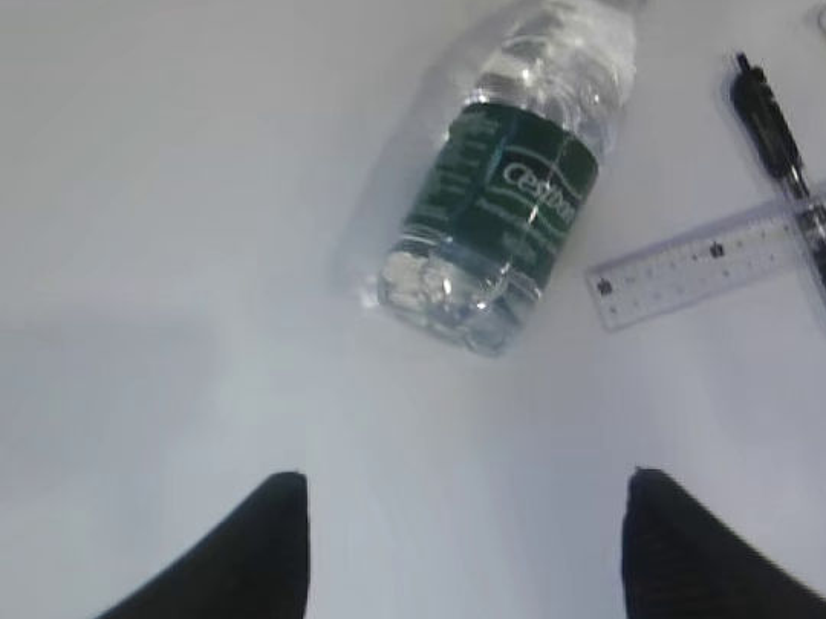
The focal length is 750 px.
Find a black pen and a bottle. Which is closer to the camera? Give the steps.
Black pen: at (753, 100), depth ≈ 33.1 cm
Bottle: at (464, 275), depth ≈ 26.6 cm
Compare the depths: 26.6 < 33.1
Closer: bottle
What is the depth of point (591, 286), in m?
0.325
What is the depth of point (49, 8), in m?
0.324
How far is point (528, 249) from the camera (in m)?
0.270
